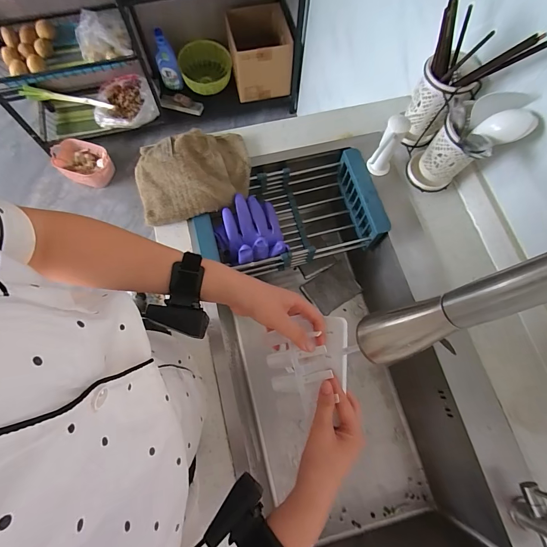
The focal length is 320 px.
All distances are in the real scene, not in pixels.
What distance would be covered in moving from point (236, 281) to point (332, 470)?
0.227m

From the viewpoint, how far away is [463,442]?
1.989 ft

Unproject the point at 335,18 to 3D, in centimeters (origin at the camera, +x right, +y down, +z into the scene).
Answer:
(21.9, -90.6, 116.1)

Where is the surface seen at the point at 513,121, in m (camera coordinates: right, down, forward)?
(0.344, -0.219, 0.472)

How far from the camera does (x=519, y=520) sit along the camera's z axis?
455 millimetres

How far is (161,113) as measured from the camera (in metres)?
1.465

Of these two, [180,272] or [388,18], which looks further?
[388,18]

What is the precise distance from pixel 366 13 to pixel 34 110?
1.496 metres

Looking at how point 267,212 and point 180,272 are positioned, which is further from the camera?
point 267,212

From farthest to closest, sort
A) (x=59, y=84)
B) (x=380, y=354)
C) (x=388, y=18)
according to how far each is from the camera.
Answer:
(x=59, y=84) → (x=388, y=18) → (x=380, y=354)

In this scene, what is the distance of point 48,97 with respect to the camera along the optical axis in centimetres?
147.4

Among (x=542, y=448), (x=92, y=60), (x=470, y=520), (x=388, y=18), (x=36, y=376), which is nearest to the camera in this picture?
(x=36, y=376)

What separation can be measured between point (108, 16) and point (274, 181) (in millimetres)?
1213

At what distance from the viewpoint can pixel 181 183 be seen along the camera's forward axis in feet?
1.921

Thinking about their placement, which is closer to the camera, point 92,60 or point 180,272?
point 180,272

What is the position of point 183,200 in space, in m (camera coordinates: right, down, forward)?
(-0.163, -0.133, 0.585)

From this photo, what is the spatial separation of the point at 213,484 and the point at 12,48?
5.287 feet

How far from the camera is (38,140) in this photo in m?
1.400

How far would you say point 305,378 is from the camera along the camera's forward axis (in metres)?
0.405

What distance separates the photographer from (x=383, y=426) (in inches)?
26.59

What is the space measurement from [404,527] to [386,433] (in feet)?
0.518

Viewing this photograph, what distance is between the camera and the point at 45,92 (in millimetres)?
1450

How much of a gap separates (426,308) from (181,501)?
0.848ft
